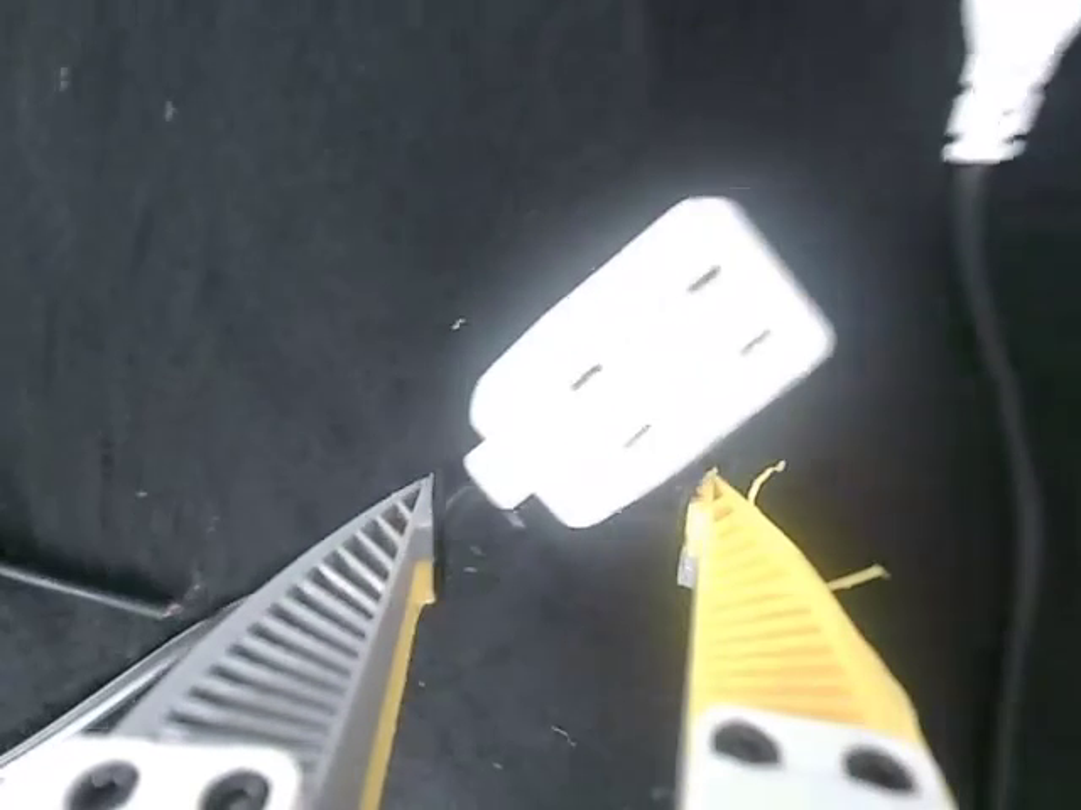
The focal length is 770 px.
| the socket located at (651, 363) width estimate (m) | 0.037 |
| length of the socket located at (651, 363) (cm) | 6.6 |
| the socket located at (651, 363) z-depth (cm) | 13.5 |
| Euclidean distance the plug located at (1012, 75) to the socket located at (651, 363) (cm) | 7.3 |
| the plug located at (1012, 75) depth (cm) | 12.3 |
